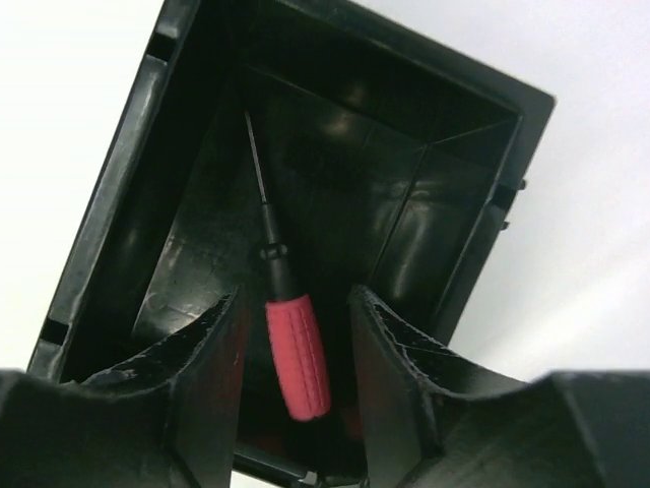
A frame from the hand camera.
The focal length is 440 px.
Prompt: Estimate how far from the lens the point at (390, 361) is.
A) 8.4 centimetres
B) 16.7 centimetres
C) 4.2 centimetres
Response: A)

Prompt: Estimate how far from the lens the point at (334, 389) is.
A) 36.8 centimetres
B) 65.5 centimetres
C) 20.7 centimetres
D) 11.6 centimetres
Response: C)

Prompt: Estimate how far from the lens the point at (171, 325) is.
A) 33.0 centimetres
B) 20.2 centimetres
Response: B)

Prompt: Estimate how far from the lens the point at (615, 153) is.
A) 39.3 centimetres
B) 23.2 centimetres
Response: B)

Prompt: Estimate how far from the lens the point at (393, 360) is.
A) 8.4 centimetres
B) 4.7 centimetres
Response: A)

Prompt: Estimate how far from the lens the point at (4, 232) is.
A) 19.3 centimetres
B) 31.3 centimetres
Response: A)

